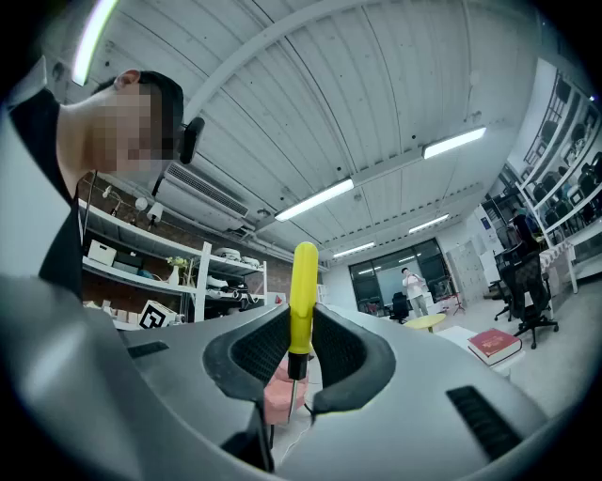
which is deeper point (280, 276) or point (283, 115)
point (280, 276)
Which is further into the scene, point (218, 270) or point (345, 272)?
point (345, 272)
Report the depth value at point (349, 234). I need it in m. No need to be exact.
3.9 meters
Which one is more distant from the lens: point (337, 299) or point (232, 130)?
point (337, 299)
